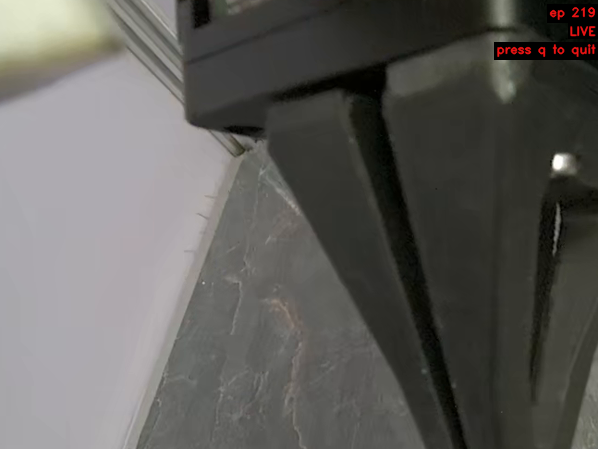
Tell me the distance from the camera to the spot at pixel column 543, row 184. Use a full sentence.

From the lens, the spot at pixel column 543, row 184 is about 8 cm away.

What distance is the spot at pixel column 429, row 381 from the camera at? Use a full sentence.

The distance between the lens and the spot at pixel column 429, row 381 is 10 cm.

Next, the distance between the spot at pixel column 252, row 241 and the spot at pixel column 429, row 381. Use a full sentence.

The distance of the spot at pixel column 252, row 241 from the spot at pixel column 429, row 381 is about 58 cm.

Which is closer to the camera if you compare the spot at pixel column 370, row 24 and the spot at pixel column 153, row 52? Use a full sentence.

Between the spot at pixel column 370, row 24 and the spot at pixel column 153, row 52, the one that comes first in depth is the spot at pixel column 370, row 24.

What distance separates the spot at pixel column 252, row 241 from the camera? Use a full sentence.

From where the picture was taken, the spot at pixel column 252, row 241 is about 67 cm away.

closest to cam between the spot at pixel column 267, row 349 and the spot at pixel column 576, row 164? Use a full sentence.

Between the spot at pixel column 267, row 349 and the spot at pixel column 576, row 164, the one closer to the camera is the spot at pixel column 576, row 164.

